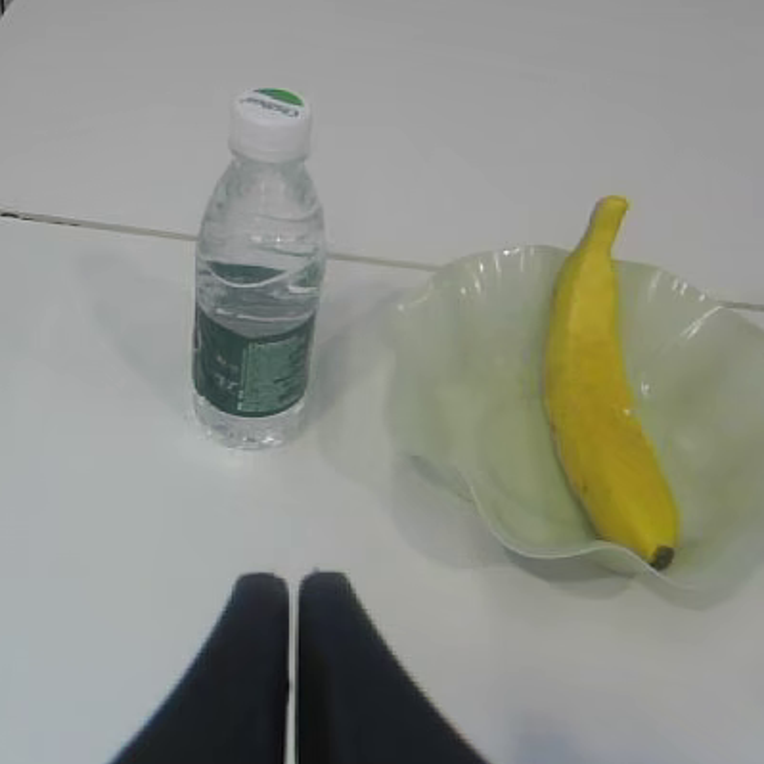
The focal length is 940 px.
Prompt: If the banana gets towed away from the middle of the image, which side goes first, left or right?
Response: right

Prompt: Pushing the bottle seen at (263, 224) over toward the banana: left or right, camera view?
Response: right

